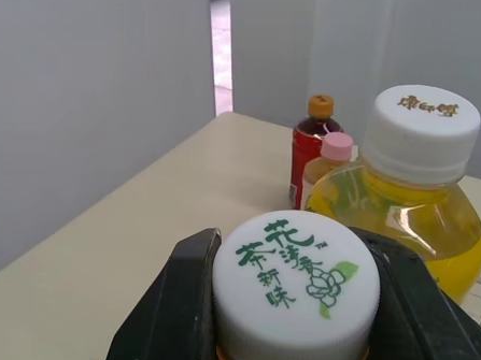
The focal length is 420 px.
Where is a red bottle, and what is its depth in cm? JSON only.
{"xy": [310, 130], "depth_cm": 49.2}
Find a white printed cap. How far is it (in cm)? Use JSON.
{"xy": [298, 285], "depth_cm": 7.3}
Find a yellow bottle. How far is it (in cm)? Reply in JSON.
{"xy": [400, 193], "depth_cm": 10.1}
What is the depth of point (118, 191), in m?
0.622
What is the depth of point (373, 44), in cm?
93.4
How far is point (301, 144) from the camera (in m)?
0.496
